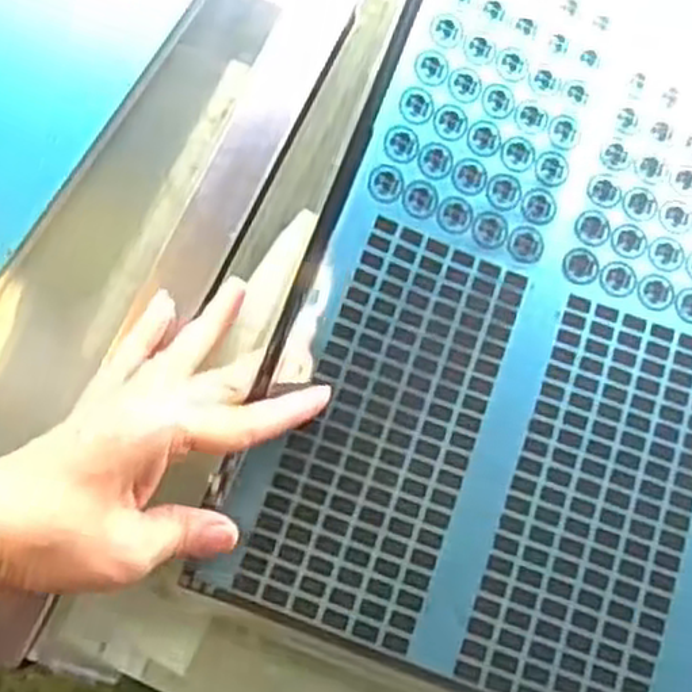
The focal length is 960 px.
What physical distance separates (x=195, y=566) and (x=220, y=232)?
0.150 meters

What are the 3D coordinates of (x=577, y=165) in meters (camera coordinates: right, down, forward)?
(0.113, -0.088, 0.457)

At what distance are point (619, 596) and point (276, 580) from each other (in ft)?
0.476

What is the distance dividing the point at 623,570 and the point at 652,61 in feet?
0.807

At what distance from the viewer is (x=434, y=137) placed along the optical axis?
1.448ft

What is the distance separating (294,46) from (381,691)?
0.990ft

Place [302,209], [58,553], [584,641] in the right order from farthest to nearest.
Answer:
[302,209] > [584,641] > [58,553]

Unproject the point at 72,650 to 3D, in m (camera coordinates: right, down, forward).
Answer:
(-0.113, 0.124, 0.430)

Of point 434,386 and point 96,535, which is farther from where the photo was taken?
point 434,386

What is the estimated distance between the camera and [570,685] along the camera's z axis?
0.416m

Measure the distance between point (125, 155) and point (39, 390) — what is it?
12.0 centimetres

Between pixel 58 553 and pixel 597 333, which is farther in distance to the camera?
pixel 597 333

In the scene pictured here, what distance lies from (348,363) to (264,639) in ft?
0.393

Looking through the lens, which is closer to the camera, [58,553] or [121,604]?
[58,553]

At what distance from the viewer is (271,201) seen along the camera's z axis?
465mm

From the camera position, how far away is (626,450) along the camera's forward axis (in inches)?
17.08

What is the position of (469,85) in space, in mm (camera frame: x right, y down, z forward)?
(59, -124, 444)

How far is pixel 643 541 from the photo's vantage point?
0.425 meters

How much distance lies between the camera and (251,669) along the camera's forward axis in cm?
42.8

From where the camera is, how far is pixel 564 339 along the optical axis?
1.459ft

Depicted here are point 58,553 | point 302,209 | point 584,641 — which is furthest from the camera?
point 302,209

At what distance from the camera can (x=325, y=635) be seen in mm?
426

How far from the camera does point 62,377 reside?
44.3 cm
